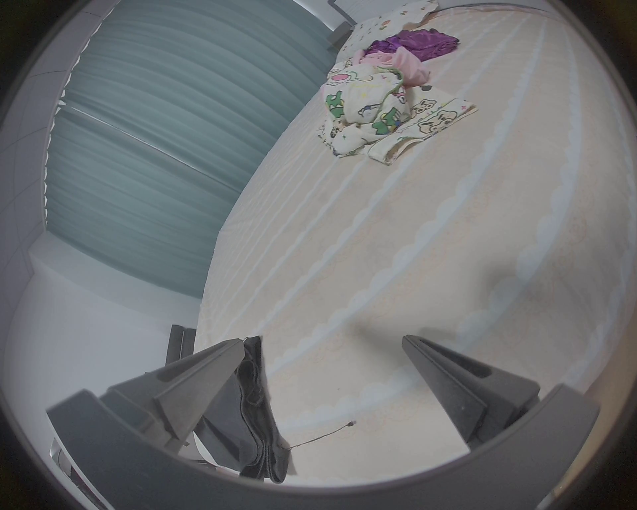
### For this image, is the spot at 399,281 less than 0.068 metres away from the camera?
No

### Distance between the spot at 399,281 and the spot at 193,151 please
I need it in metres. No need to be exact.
1.74 metres

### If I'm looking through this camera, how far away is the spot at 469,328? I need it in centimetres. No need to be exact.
8 centimetres

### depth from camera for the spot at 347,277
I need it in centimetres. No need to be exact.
17 centimetres

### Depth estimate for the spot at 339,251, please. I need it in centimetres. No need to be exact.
20 centimetres

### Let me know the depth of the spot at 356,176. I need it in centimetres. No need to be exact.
23 centimetres

